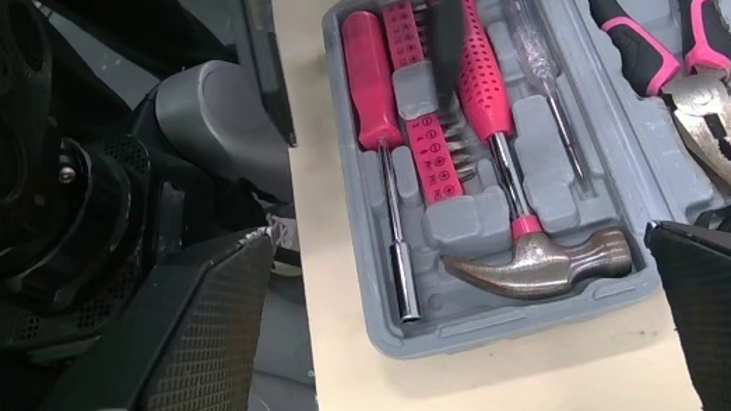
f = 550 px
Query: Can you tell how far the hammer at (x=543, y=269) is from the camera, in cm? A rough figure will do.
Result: 22 cm
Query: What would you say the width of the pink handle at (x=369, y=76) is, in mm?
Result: 21 mm
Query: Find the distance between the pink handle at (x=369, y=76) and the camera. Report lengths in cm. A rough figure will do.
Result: 28 cm
